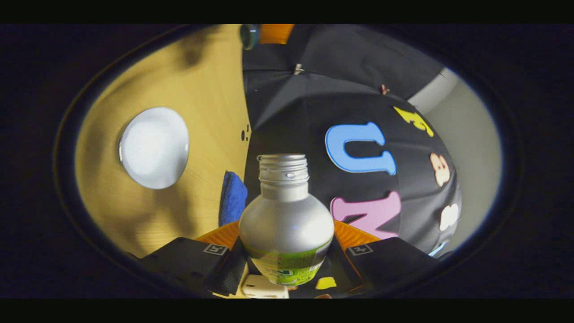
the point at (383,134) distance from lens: 0.618 meters
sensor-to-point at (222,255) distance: 0.066 meters
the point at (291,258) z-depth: 0.077 meters
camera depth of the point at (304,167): 0.089 meters
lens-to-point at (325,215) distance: 0.090 meters
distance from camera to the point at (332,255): 0.087 meters
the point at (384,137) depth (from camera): 0.608 meters
